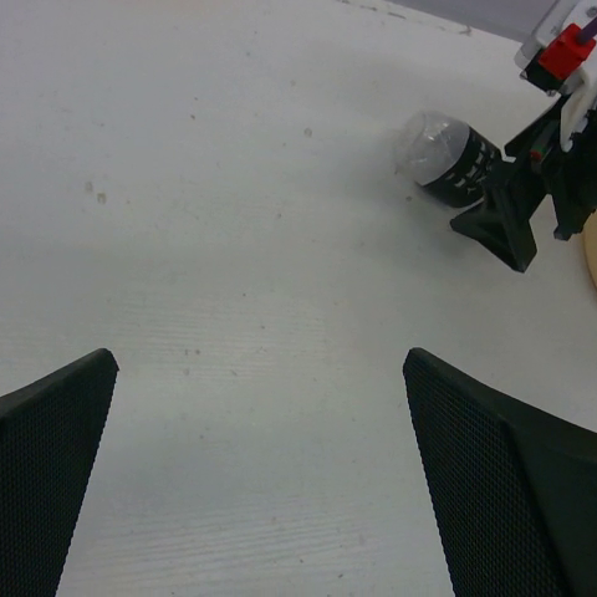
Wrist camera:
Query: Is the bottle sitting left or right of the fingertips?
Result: Right
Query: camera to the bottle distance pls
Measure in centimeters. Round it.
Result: 39 cm
